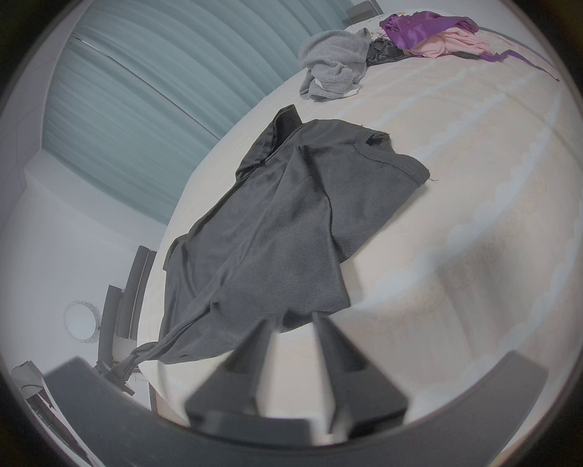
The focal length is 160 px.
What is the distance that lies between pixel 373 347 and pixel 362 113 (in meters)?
0.258

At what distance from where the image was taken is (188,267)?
0.280 meters

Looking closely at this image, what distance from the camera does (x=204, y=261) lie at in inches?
9.70

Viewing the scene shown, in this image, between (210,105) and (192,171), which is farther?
(192,171)

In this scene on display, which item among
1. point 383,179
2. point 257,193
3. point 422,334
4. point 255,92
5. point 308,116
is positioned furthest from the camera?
point 255,92

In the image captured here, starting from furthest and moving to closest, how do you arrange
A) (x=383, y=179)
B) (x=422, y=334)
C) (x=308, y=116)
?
1. (x=308, y=116)
2. (x=383, y=179)
3. (x=422, y=334)

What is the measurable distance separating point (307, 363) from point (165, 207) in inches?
97.58

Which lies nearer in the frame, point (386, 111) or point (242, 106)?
point (386, 111)

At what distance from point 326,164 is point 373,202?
0.075m

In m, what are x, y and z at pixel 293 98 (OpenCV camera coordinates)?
(0.007, -0.425, 0.399)

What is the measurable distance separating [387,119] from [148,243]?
2.679 metres

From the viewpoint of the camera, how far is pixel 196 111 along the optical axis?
3.375 feet

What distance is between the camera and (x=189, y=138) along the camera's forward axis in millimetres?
1206

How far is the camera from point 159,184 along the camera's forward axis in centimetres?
150.6

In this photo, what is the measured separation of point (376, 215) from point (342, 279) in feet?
0.175

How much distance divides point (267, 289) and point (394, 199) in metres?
0.125

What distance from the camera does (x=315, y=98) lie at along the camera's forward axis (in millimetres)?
265

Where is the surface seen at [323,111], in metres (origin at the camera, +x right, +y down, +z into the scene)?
(0.058, -0.218, 0.236)

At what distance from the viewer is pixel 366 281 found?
9.8cm

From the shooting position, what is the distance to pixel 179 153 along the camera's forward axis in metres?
1.295

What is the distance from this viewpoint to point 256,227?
174mm

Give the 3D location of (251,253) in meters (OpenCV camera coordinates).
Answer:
(-0.041, 0.020, 0.162)
